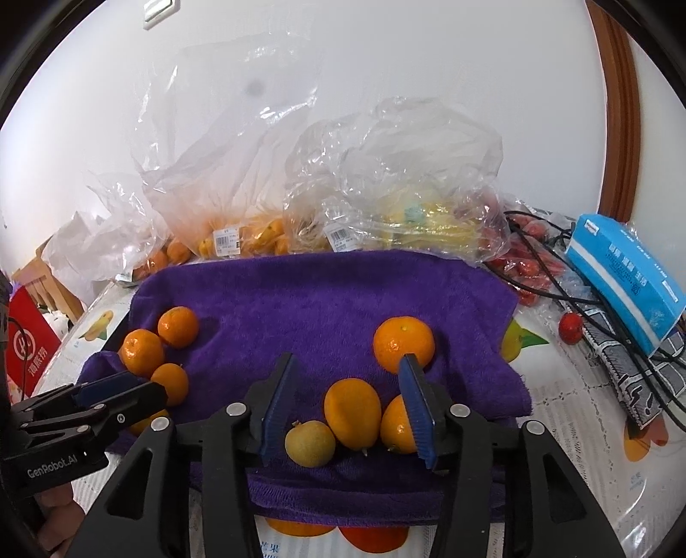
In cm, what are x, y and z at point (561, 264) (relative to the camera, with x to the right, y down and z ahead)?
(22.3, -2.9, 20.8)

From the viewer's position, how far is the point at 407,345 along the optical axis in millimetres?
160

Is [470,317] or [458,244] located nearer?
[470,317]

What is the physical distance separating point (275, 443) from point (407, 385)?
0.06 metres

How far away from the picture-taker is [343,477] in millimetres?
120

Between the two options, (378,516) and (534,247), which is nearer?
(378,516)

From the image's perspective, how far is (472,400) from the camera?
12.4cm

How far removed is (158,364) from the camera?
177 mm

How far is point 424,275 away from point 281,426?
0.18 metres

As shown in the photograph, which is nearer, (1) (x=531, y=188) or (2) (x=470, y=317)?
(2) (x=470, y=317)

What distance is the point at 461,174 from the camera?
17.8 centimetres

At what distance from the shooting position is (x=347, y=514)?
8.3 centimetres

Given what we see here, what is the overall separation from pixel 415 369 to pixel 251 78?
296 mm

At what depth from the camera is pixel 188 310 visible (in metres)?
0.21

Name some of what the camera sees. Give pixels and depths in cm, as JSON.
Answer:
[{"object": "yellow-green fruit", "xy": [309, 443], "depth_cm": 12.1}, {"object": "round orange", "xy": [403, 343], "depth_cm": 16.1}, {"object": "oval orange fruit", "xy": [352, 413], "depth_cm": 12.9}]

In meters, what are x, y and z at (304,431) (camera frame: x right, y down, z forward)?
(-0.023, 0.074, 0.126)

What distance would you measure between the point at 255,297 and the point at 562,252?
34.3cm

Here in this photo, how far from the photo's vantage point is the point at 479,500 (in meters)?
0.04
